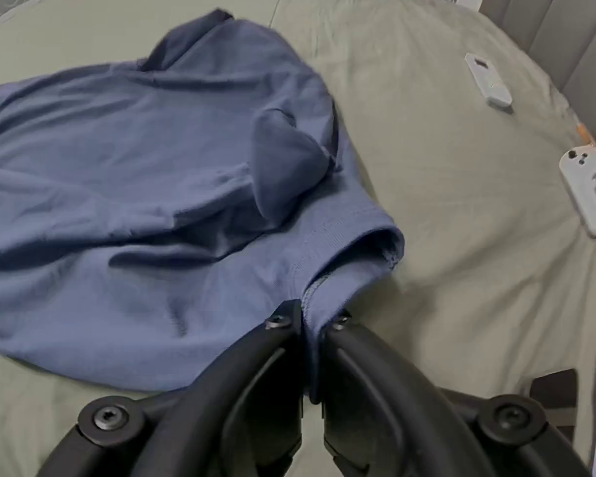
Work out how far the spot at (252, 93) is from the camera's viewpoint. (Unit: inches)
That's 9.0 inches.
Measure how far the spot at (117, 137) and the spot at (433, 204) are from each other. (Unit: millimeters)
They're about 283 millimeters apart.
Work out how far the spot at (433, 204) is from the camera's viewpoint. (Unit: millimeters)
Somewhere near 211 millimeters.
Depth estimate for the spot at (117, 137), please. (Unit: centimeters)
It's about 20.7 centimeters away.
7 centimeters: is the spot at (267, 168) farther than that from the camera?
Yes
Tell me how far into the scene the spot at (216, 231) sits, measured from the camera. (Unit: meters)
0.171 meters.
